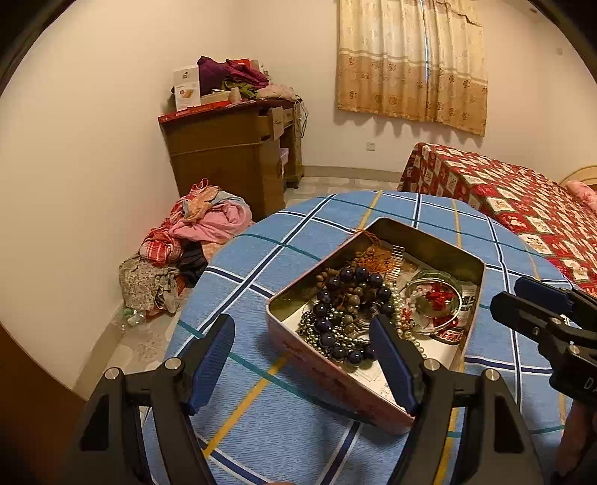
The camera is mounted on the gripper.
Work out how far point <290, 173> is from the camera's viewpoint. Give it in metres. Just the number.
1.91

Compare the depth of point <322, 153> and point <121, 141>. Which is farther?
point <322, 153>

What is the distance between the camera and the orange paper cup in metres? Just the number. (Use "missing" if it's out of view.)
missing

